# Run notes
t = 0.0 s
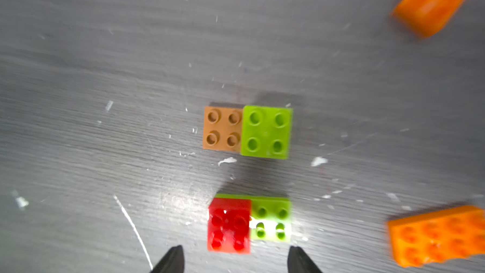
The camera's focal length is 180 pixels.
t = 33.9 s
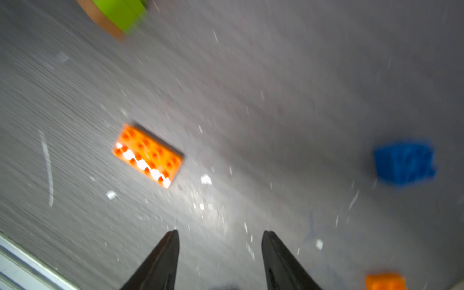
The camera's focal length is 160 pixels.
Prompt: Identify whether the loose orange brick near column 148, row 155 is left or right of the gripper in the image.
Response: Left

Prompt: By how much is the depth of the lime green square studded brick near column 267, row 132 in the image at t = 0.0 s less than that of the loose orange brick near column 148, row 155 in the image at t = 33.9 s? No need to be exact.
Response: 42 mm

